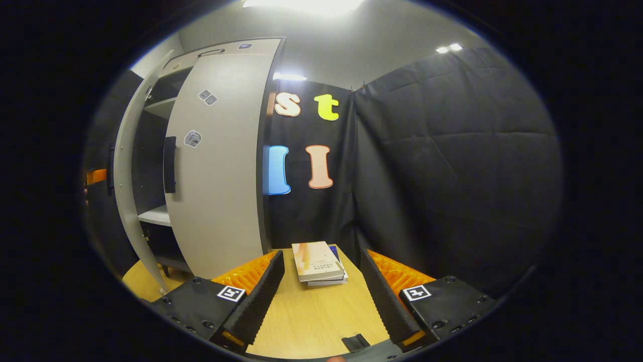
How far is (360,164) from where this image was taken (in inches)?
42.20

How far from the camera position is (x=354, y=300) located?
44.2 centimetres

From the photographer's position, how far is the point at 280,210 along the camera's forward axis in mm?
911

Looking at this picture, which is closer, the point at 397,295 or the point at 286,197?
the point at 397,295

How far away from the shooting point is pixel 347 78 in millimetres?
1209

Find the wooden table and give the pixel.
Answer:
(311, 322)

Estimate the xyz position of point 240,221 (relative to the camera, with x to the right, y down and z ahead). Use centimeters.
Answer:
(-21.1, 11.3, 37.2)

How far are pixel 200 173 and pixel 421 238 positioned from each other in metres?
0.94

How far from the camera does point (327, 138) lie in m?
1.07

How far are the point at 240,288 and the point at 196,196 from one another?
36.5 cm

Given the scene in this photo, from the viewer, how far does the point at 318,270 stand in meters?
0.53

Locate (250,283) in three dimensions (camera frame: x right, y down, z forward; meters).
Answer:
(-0.049, 0.078, 0.082)

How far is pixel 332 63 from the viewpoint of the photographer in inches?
47.58

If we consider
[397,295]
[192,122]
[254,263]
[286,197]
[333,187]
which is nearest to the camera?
[397,295]

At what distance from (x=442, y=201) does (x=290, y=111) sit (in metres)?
1.05

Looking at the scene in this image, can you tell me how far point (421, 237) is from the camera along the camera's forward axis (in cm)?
64.3

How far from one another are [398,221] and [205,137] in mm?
937
